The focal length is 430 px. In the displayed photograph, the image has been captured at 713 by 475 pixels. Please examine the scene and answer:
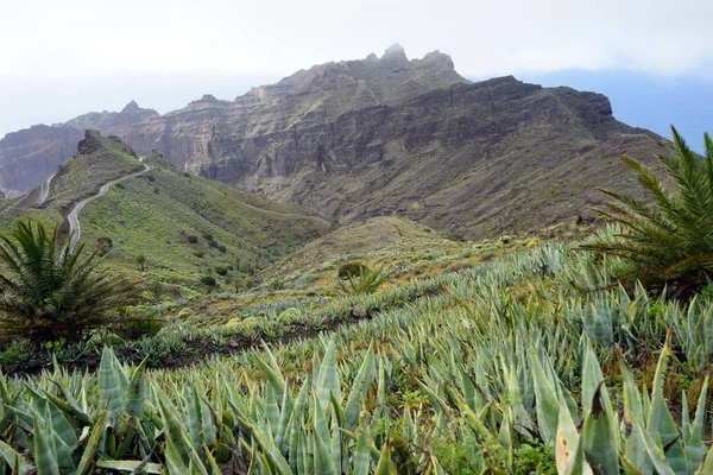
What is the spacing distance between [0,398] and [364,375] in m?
1.74

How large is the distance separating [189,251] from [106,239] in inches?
427

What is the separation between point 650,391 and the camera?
2369mm

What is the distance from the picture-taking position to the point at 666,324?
2.95 m

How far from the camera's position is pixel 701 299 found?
3414mm

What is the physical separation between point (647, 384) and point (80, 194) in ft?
205

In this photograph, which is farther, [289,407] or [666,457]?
[289,407]

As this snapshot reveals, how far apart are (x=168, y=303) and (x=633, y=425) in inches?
711

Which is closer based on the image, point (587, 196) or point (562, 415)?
point (562, 415)

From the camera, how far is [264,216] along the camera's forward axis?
258ft

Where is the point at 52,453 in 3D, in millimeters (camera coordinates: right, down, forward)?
(-1167, 829, 1639)

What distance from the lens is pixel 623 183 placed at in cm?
5075

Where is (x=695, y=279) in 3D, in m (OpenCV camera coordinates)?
(2.98, 0.37, 3.74)

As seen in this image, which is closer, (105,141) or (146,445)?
(146,445)

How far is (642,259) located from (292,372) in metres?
3.60

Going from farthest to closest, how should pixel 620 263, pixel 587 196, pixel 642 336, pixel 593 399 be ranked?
pixel 587 196, pixel 620 263, pixel 642 336, pixel 593 399

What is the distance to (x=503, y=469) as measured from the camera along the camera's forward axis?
4.67 feet

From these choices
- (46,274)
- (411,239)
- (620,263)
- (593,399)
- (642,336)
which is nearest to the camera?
(593,399)

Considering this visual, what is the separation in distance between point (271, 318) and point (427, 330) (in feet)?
17.6

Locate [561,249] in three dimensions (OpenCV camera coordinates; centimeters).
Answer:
(331, 20, 688)

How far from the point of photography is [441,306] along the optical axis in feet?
19.8

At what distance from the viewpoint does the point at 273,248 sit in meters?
67.5

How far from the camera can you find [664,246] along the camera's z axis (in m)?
3.95
